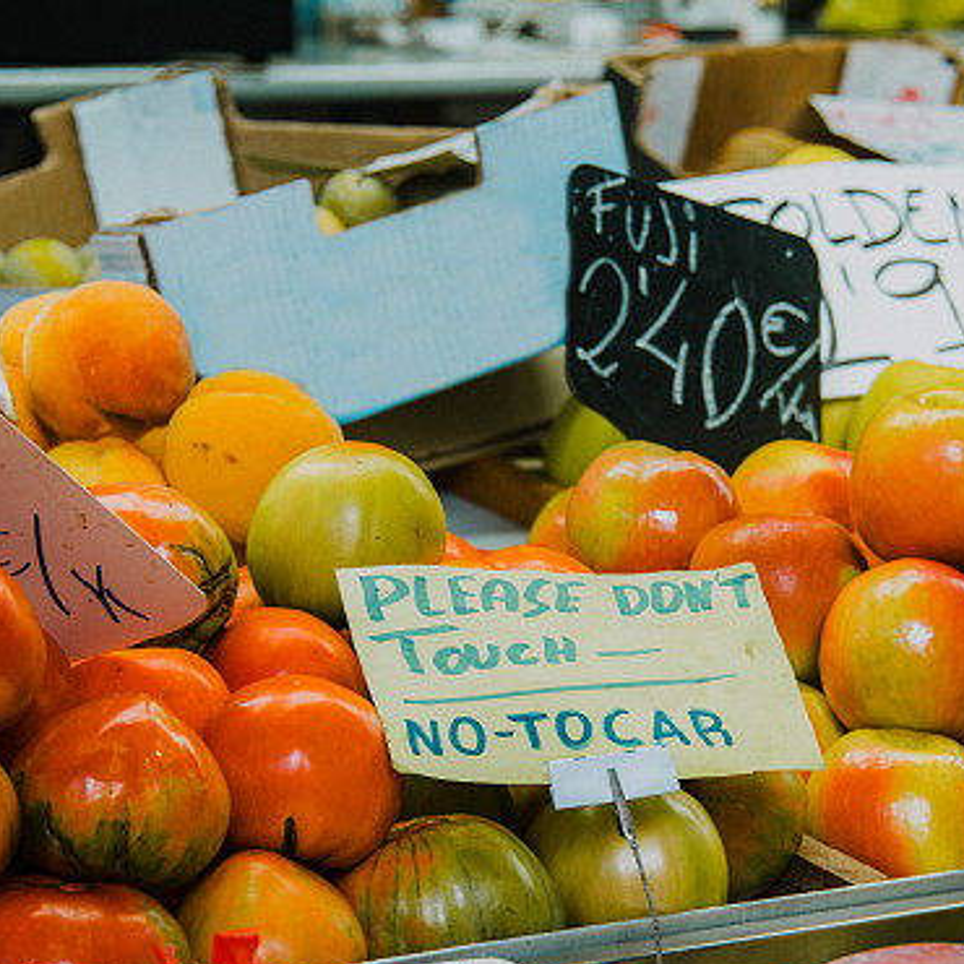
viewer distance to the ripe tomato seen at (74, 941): 99.2cm.
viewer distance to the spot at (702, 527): 126.4cm.
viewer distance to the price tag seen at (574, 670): 111.1cm.
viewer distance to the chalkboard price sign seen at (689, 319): 140.9cm.
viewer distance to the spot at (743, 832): 115.1cm.
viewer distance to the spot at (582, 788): 108.1cm.
